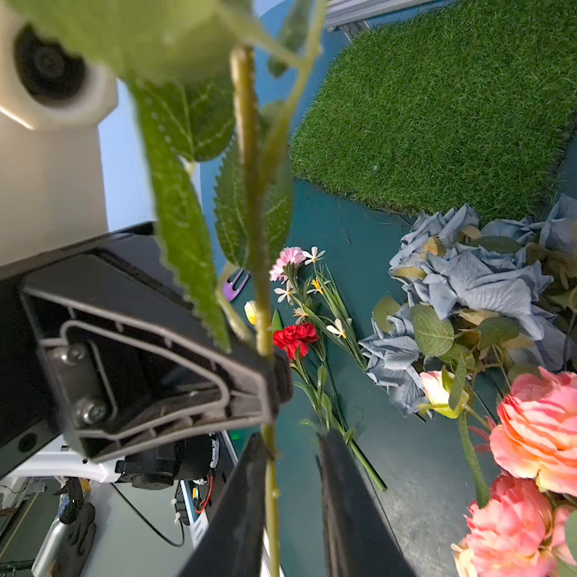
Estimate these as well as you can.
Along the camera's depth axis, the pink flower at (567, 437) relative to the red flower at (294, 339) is closer.
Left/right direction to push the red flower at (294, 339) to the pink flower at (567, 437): right.
